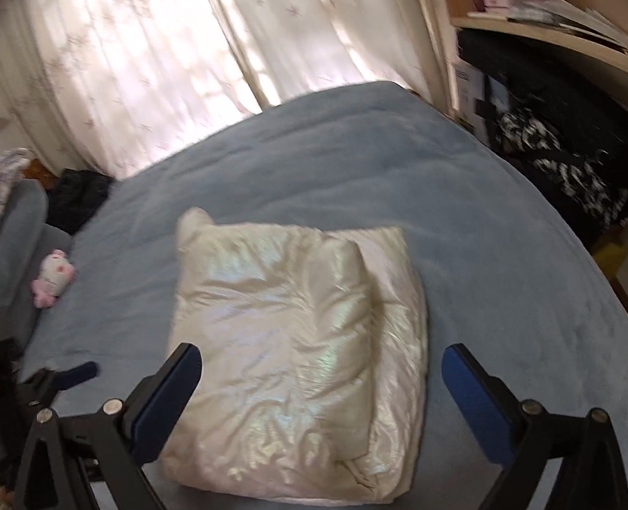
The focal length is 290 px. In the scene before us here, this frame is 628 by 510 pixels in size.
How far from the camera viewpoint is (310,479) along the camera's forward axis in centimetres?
17.1

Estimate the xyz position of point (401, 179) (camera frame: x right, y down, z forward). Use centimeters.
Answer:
(16.4, -14.3, 50.7)

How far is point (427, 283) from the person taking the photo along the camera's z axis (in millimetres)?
340

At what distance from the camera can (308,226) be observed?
0.497 m

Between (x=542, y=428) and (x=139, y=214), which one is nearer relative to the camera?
(x=542, y=428)

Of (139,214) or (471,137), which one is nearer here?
(471,137)

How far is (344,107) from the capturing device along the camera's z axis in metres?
0.854

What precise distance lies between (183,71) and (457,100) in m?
1.240

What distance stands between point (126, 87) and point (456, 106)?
5.099 ft

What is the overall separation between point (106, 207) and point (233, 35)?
986mm

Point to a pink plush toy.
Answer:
(53,276)

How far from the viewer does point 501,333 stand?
25.7 centimetres

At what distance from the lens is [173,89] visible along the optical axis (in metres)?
1.064

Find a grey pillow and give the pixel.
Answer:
[16, 239]

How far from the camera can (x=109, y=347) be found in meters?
0.467

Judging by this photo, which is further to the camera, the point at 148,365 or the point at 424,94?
the point at 424,94

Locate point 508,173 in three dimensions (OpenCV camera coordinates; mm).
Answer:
(364, -157, 433)

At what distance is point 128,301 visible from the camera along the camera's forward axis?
542 mm

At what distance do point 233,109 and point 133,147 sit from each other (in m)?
0.594
